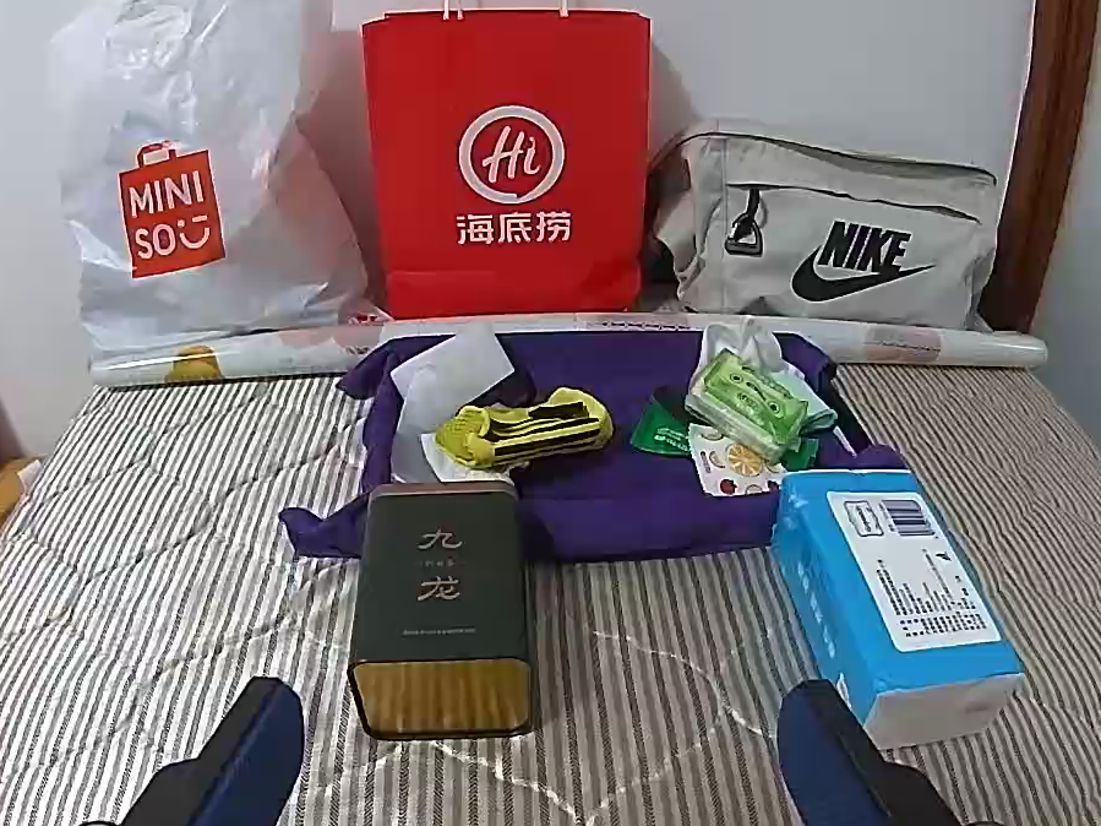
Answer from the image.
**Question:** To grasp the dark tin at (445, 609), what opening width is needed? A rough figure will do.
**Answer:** My estimate is 8 cm.

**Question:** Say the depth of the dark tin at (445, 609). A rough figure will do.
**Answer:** I'd estimate 33 cm.

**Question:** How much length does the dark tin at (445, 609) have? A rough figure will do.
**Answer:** Approximately 13 cm.

